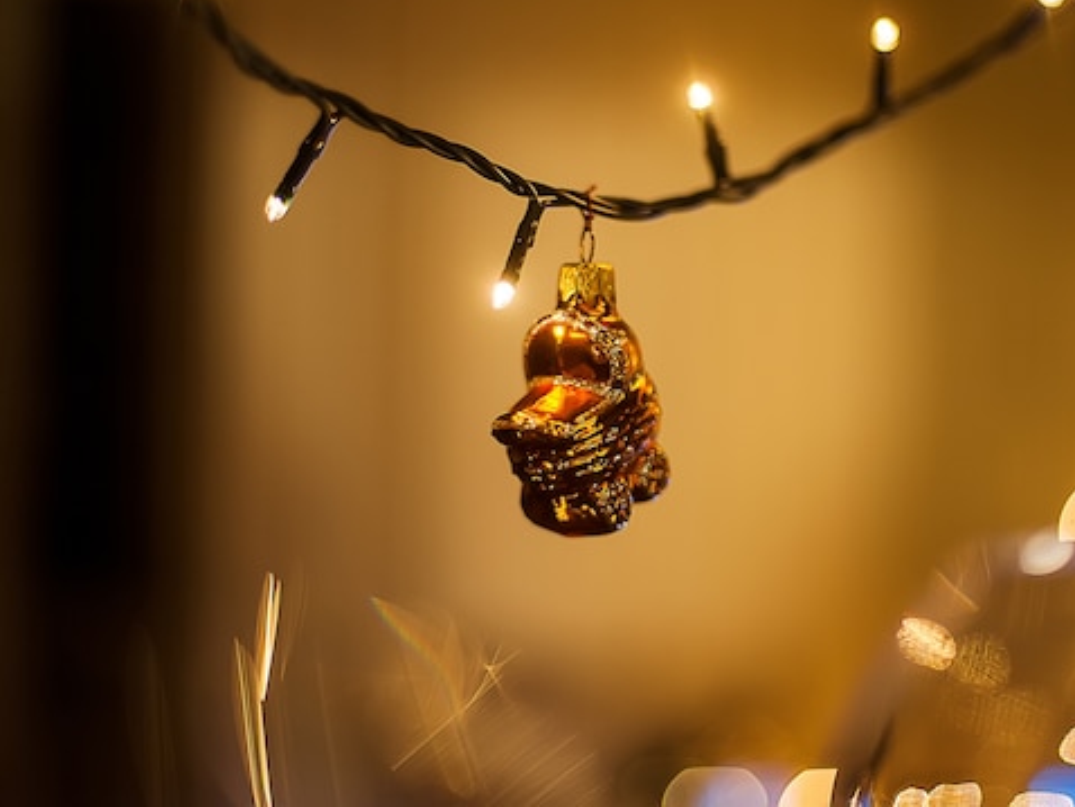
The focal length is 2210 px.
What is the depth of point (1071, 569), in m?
0.488
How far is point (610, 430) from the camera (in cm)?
48.9
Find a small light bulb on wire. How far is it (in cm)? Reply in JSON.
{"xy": [302, 165], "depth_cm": 45.2}
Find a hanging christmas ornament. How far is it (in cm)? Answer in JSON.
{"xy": [583, 412], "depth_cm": 48.3}
